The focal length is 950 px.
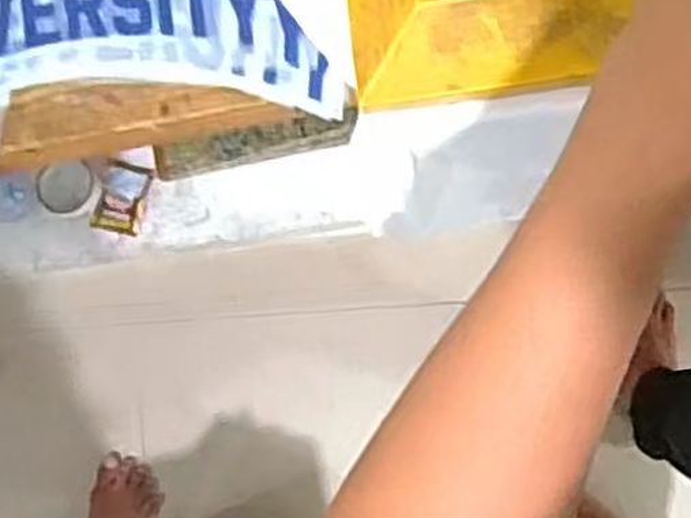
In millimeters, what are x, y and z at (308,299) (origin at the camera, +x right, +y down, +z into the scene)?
(-51, 61, 1417)

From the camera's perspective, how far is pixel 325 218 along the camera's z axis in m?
1.388

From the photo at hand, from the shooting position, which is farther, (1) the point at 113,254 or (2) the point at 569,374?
(1) the point at 113,254

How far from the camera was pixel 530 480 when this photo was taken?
0.303 metres

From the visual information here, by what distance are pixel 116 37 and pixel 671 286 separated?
93.5 centimetres

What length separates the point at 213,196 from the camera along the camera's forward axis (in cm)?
140.1

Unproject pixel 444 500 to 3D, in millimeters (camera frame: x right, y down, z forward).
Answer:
(33, 80, 308)

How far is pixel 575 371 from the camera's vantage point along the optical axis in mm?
295

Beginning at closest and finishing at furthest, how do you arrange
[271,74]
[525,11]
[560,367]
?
[560,367] < [525,11] < [271,74]

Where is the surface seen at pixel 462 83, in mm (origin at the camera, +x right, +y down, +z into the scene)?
(60, -88, 480)

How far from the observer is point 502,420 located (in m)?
0.298

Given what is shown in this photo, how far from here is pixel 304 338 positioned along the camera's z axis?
1426 millimetres

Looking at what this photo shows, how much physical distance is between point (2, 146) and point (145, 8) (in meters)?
0.143

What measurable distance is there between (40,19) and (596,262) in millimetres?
534

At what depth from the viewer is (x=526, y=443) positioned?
0.978 ft

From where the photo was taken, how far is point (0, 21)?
2.300 feet

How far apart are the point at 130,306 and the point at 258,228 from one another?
22.5 centimetres

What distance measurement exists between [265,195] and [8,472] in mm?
580

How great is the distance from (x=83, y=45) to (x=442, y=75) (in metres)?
0.318

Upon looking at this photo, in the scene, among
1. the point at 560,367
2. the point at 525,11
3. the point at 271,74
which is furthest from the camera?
the point at 271,74

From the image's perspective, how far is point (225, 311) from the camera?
143.1 centimetres
